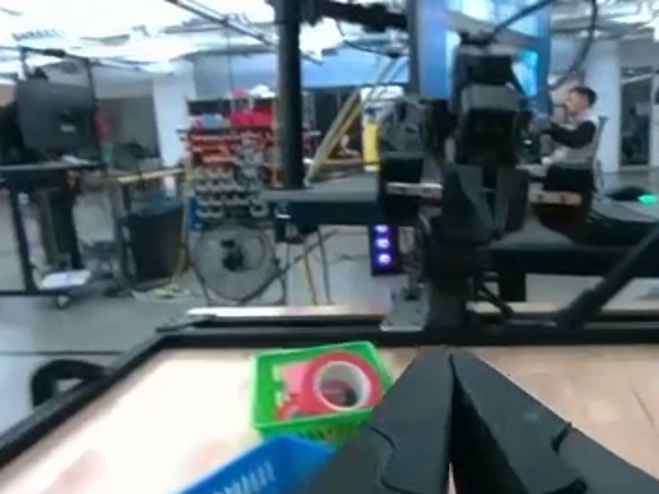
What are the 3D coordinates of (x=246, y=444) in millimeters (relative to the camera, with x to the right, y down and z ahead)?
(-68, 164, 506)

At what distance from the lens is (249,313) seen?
80.7 centimetres

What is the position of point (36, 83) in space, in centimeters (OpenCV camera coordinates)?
(-169.7, -95.5, 375.9)

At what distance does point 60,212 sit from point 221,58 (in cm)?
151.1

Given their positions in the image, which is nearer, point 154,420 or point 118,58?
point 154,420

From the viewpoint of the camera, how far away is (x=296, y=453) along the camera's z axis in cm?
41.2

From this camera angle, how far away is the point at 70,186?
12.202ft

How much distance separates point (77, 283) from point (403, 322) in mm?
3463

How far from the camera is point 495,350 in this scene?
647 mm

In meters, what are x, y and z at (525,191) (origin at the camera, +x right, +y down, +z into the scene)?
(0.176, -0.050, 0.530)

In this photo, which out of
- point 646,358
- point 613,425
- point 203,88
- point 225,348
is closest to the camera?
point 613,425

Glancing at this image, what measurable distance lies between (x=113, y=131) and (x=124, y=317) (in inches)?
60.37

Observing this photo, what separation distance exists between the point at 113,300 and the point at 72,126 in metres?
1.08

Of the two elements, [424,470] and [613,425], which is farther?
[613,425]

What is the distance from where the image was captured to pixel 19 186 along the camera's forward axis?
359.8cm

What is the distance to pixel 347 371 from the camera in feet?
1.64

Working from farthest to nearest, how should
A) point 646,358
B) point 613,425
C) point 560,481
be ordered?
1. point 646,358
2. point 613,425
3. point 560,481

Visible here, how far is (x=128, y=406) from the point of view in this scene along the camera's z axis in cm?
59.9

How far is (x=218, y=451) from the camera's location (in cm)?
50.0

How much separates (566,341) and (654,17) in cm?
394.7

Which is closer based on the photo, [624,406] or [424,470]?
[424,470]

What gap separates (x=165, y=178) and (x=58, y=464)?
3706 millimetres

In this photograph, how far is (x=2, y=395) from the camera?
276.4 cm
